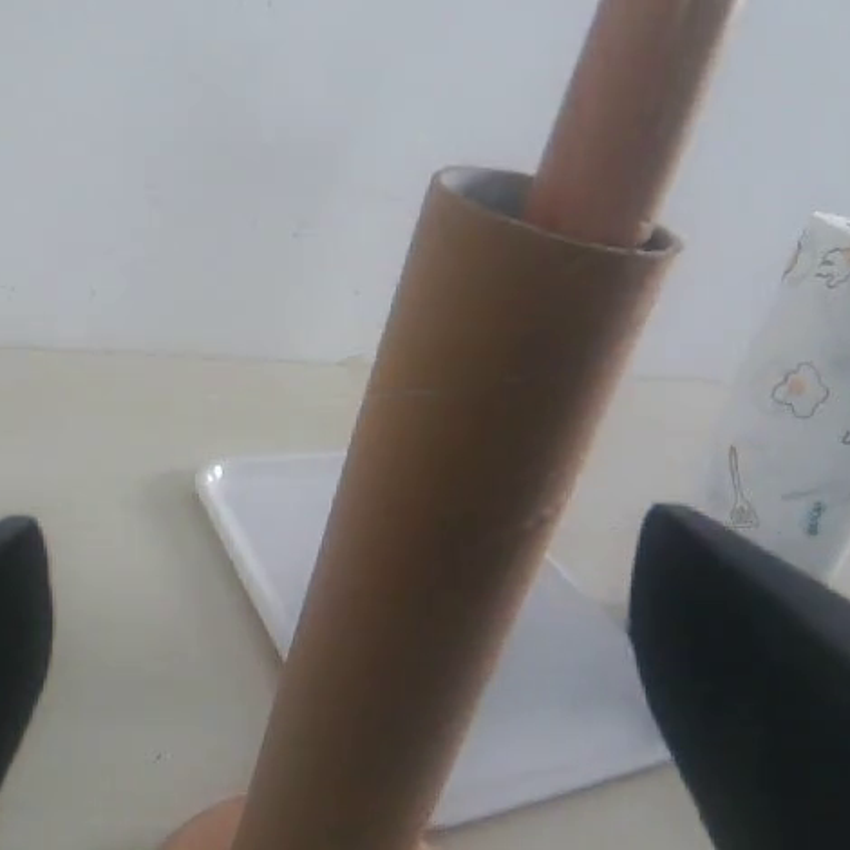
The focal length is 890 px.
From fingertips to the cardboard tube at x=514, y=324, what's the distance, in cm?
=> 6.6 centimetres
How far away along the pointing direction is the paper towel roll from the gripper fingertips, in cm?
=> 28.3 centimetres
Is the paper towel roll to the gripper's left or to its right?
=> Right
